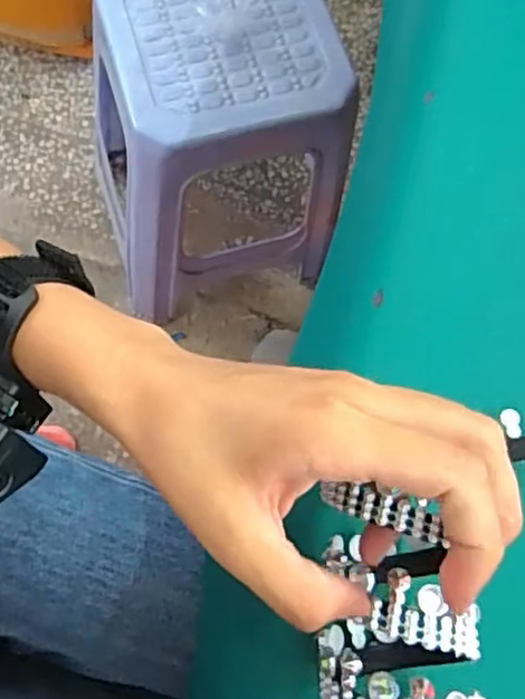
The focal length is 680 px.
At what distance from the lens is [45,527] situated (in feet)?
1.29

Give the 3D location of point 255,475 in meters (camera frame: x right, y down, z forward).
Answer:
(-0.004, 0.037, 0.208)

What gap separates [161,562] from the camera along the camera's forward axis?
1.296ft

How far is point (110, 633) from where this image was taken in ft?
1.27

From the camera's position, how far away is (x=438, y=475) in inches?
7.62

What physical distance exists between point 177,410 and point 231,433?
0.02 metres

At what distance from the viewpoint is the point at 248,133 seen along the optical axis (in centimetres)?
70.7

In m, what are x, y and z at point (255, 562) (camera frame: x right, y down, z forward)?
(-0.004, 0.063, 0.207)

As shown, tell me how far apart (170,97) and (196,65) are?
0.05 meters

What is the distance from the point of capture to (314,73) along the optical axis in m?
0.73

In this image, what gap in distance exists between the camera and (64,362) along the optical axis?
0.765ft

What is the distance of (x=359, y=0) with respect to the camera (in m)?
1.28

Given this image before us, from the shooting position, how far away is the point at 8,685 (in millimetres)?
428

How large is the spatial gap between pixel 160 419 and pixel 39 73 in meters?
1.16

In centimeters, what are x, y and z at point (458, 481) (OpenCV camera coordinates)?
(5.2, 3.5, 19.3)
